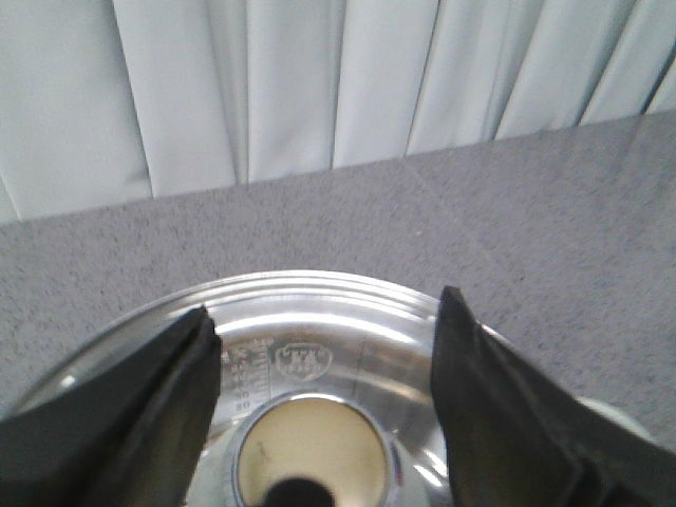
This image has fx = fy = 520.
Please tell me the depth of the point at (x=354, y=372) as seen from the camera.
A: 0.15 m
B: 0.09 m
C: 0.05 m
D: 0.25 m

D

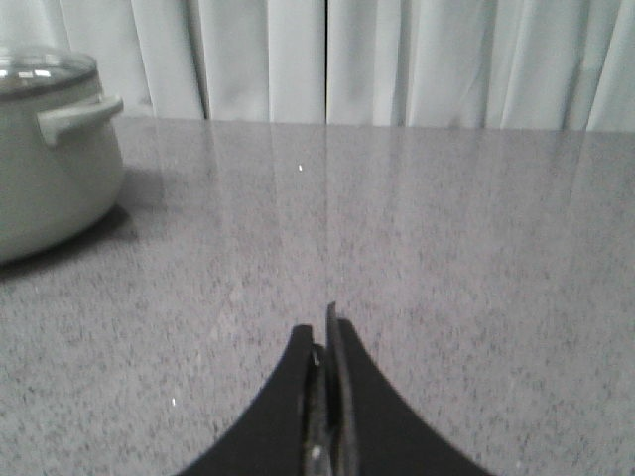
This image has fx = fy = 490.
Please tell me the depth of the point at (x=193, y=259) as seen from the camera.
A: 0.21 m
B: 0.80 m
C: 1.59 m
D: 0.41 m

D

